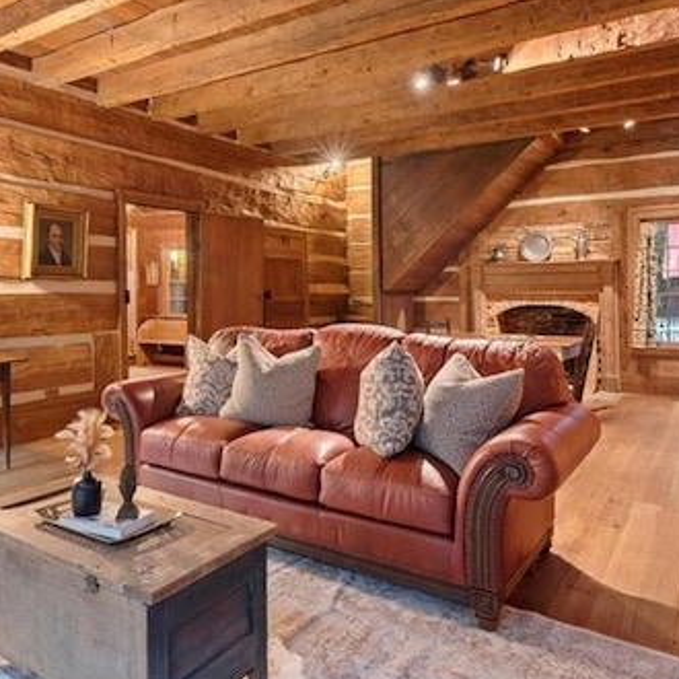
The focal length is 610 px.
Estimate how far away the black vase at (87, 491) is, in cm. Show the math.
Opposite edges: (86, 470), (86, 518)
True size ≈ 14.1 cm
Apparent size = 518 - 470 = 48 px
Distance from the camera = focal length × true size / apparent size = 610 × 14.1 / 48 = 179.2 cm
